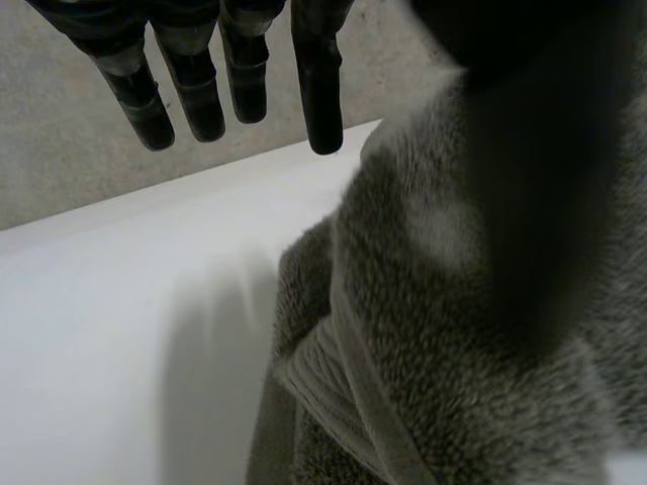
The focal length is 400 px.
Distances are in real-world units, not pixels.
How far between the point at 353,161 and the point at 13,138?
0.44 meters

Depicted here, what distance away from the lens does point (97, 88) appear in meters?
0.52

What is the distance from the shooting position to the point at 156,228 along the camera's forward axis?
0.42 metres

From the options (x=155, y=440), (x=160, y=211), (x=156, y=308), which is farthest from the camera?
(x=160, y=211)

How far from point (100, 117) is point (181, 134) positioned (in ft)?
0.34

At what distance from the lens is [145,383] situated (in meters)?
0.24

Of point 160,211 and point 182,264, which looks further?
point 160,211

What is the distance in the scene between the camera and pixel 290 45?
0.57 metres

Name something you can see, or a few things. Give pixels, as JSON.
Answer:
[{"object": "woven band", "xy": [344, 374]}]

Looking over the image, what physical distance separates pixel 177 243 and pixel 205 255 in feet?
0.17

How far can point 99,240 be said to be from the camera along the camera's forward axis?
0.43 metres

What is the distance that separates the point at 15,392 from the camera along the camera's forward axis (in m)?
0.25

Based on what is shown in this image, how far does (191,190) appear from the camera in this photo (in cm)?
51.5

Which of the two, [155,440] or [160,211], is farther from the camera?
[160,211]

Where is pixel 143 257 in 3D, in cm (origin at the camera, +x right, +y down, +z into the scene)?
(-17.1, 1.1, 37.2)

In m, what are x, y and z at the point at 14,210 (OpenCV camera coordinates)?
(-0.424, -0.048, 0.537)

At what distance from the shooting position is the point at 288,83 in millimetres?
587

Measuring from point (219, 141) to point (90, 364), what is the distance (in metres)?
0.40
